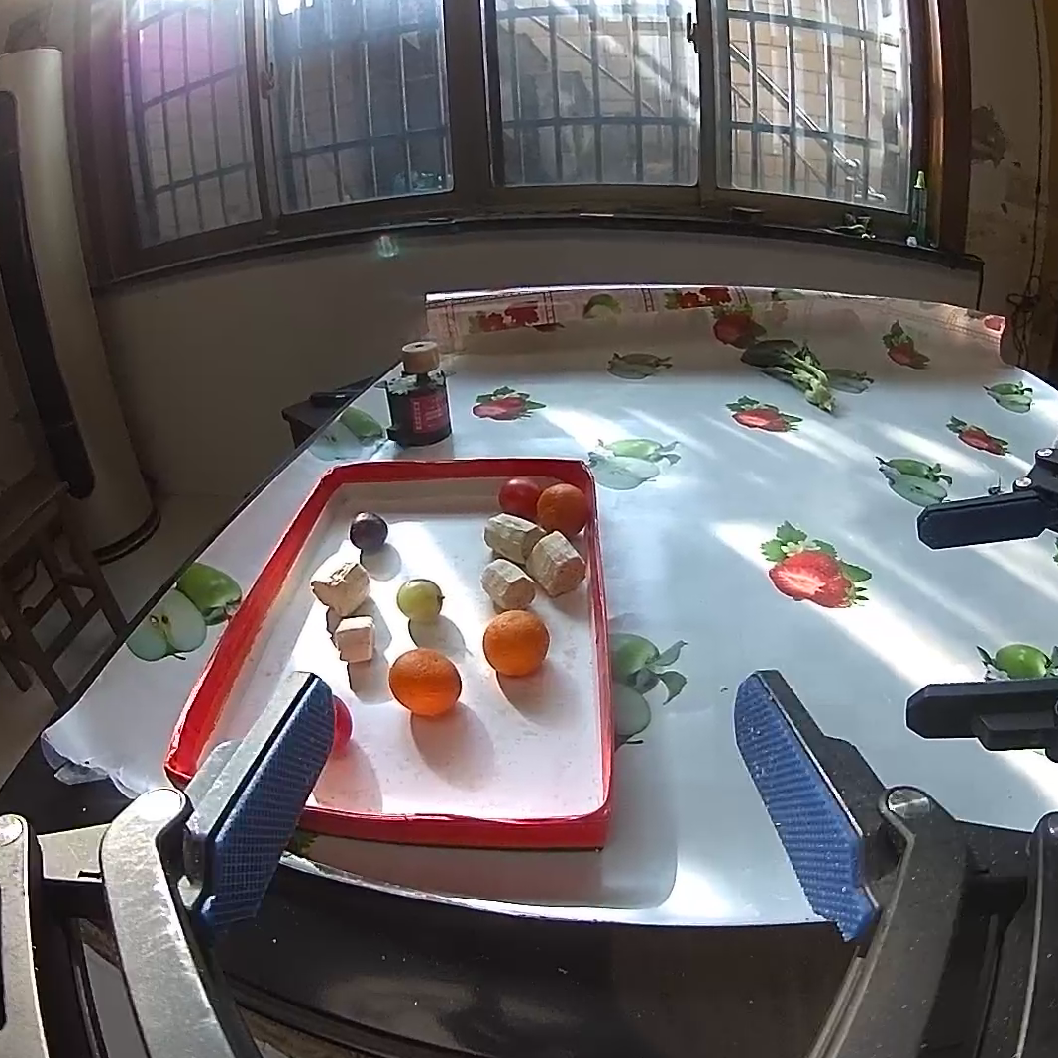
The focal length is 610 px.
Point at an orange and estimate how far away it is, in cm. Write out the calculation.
Position in the image: (423, 680)
Edge pixels: (388, 682), (461, 682)
Apparent size = 461 - 388 = 73 px
Real size: about 3.5 cm
Distance = focal length * real size / apparent size = 610 * 3.5 / 73 = 29.2 cm
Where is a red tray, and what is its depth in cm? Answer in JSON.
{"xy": [516, 770], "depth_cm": 26.6}
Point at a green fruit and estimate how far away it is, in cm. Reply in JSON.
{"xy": [417, 595], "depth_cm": 34.7}
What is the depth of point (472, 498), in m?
0.47
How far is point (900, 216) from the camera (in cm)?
129.1
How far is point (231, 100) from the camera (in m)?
1.49
